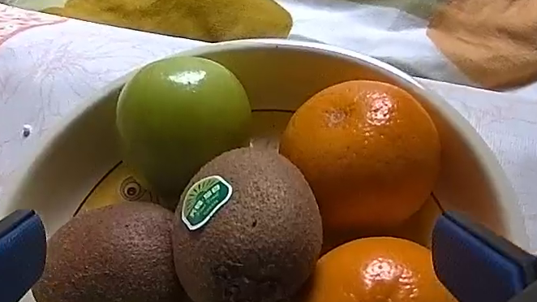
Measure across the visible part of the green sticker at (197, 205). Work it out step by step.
Real size ≈ 1.8 cm
Endpoints: (182, 221), (223, 179)
Size in the image = √((223 − 182)² + (221 − 179)²) = 59 px
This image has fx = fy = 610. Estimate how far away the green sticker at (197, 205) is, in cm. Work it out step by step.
Distance from the camera = focal length × real size / size in the image = 610 × 1.8 / 59 = 18.6 cm
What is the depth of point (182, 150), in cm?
22.1
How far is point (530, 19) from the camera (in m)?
0.494
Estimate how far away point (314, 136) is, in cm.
21.0
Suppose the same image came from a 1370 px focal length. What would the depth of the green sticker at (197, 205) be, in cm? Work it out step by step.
Distance from the camera = focal length × real size / size in the image = 1370 × 1.8 / 59 = 41.8 cm
